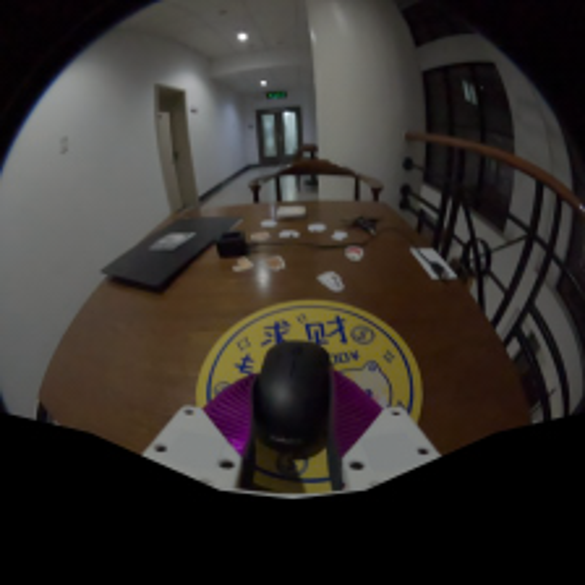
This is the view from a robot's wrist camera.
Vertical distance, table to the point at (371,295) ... 0.0 cm
